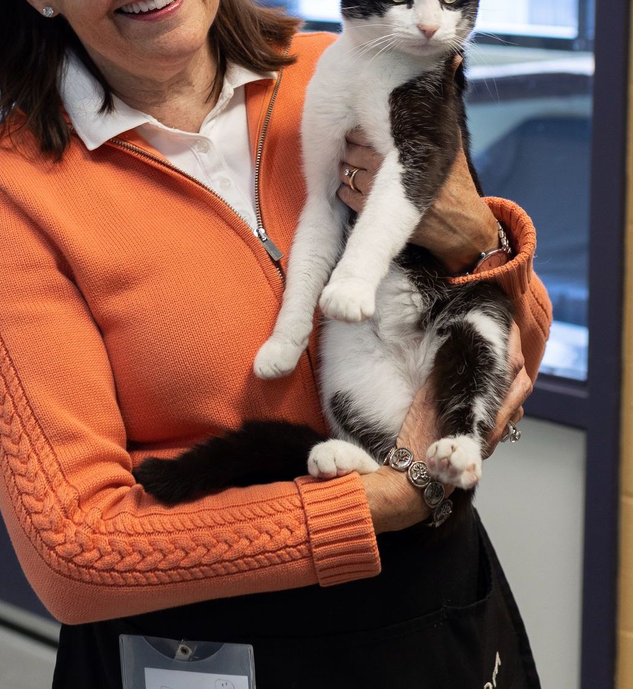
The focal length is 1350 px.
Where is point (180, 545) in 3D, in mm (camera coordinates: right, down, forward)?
(-112, 165, 1111)

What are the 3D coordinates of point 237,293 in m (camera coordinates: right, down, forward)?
(-0.07, -0.05, 1.25)

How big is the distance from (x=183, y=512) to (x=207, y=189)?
0.31 meters

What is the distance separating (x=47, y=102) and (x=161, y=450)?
346 mm

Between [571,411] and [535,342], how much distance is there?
806 millimetres

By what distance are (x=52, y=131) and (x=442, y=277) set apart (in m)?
0.41

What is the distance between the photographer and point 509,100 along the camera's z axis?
2344 mm

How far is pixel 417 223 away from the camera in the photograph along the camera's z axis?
4.22 feet

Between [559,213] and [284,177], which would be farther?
[559,213]

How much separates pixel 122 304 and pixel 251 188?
0.21m

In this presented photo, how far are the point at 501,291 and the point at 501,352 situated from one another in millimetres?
72

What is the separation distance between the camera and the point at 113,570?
111 cm

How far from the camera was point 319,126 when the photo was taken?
4.31 ft

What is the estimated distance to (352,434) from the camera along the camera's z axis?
129cm

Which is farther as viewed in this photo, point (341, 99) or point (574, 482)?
point (574, 482)

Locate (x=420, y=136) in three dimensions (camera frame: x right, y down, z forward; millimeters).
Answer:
(101, -202, 1304)

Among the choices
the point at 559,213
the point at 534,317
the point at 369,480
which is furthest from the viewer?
the point at 559,213

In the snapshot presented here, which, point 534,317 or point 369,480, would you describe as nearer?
point 369,480

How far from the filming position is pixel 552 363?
233cm

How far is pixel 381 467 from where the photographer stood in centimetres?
120

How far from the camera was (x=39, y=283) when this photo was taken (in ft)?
3.82

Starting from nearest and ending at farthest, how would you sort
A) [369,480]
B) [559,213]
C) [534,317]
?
[369,480], [534,317], [559,213]

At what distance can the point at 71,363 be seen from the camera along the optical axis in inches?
45.5
